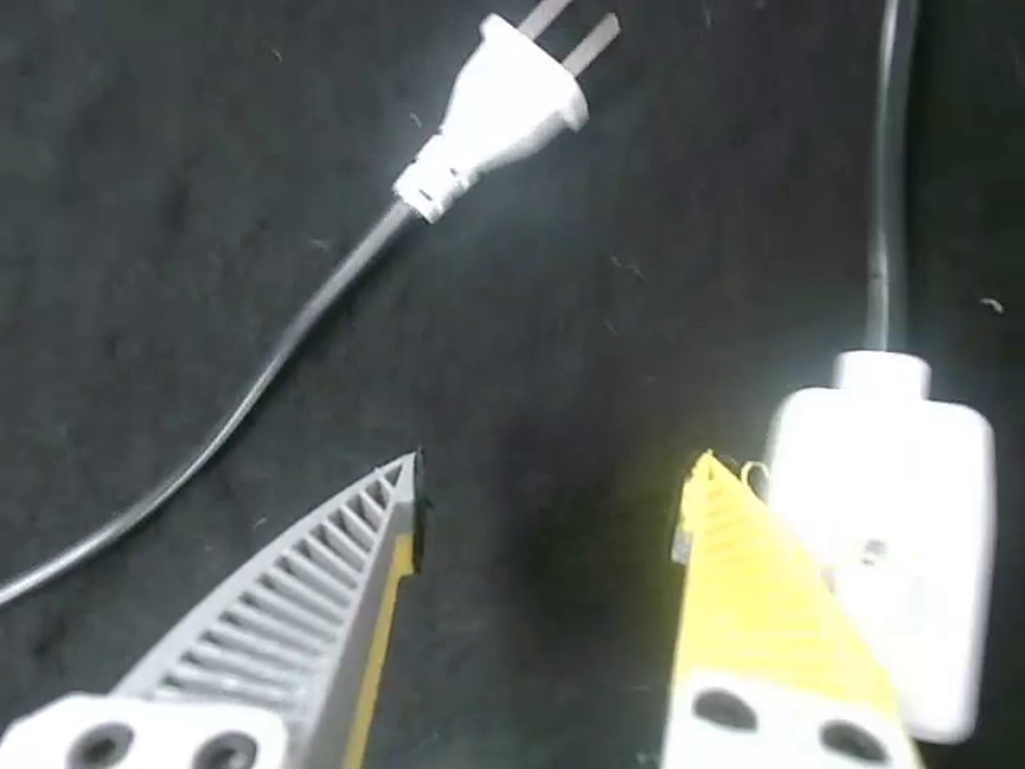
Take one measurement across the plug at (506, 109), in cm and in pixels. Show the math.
Physical size ≈ 2.3 cm
Edge pixels: (456, 82), (554, 135)
Apparent size = √((554 − 456)² + (135 − 82)²) = 111 px
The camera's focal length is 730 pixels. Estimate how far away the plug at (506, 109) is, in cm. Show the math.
Depth = focal length × physical size / apparent size = 730 × 2.3 / 111 = 15.1 cm
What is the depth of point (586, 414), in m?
0.141
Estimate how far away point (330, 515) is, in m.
0.109
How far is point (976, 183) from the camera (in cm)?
13.2
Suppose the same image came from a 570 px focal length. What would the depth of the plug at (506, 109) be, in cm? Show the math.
Depth = focal length × physical size / apparent size = 570 × 2.3 / 111 = 11.8 cm
